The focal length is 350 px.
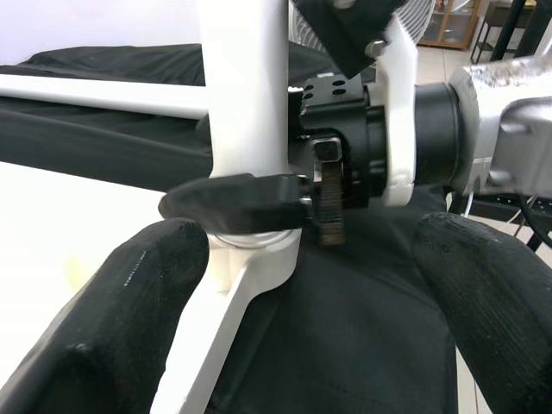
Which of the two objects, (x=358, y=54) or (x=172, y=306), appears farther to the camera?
(x=358, y=54)

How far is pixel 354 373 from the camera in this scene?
0.536ft

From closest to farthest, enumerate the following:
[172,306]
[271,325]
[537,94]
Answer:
[172,306]
[537,94]
[271,325]

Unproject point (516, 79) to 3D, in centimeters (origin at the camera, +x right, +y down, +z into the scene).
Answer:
(8.9, -4.8, 12.8)

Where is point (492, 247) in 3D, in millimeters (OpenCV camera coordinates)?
(44, 8, 71)

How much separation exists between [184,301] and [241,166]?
75mm

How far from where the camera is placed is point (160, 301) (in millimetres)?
71

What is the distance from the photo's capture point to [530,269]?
0.064 meters

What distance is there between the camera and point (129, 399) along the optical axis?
0.200 feet

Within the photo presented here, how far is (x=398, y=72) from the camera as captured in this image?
0.128 metres

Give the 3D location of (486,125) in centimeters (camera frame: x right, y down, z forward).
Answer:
(7.7, -3.0, 12.7)

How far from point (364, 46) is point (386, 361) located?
14.1cm

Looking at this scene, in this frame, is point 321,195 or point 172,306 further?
point 321,195

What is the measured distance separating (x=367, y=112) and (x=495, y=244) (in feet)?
0.261

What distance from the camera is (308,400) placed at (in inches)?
6.05

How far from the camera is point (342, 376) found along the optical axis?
163 mm

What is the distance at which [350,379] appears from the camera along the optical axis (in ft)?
0.530

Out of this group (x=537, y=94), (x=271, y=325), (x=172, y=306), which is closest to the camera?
(x=172, y=306)

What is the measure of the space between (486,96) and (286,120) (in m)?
0.076

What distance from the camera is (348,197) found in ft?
0.483

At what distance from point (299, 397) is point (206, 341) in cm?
5.3

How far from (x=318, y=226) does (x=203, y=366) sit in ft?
0.227

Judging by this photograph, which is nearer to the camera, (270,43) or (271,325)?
(270,43)
